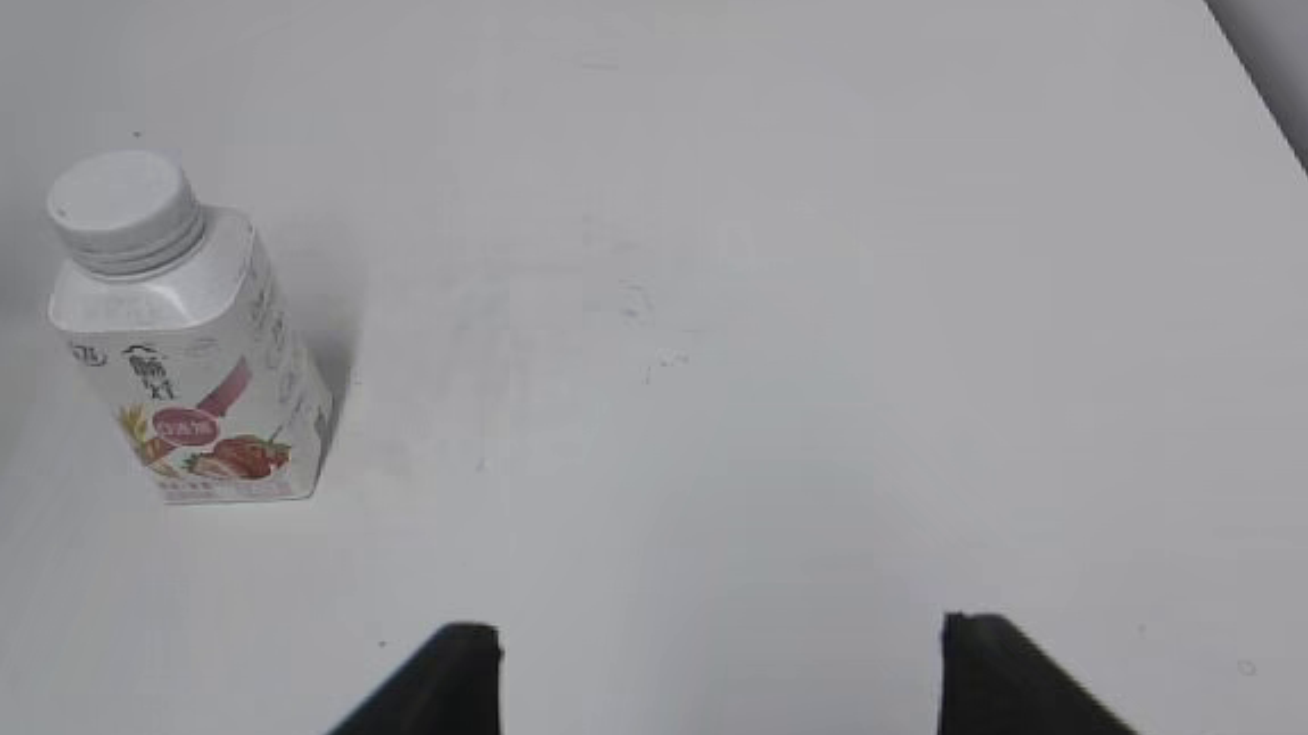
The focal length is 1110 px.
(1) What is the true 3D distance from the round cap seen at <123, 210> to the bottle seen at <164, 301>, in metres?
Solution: 0.029
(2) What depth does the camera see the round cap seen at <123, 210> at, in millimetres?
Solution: 333
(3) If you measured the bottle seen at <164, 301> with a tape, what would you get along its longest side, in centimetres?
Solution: 13.2
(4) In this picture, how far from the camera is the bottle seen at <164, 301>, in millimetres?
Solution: 346
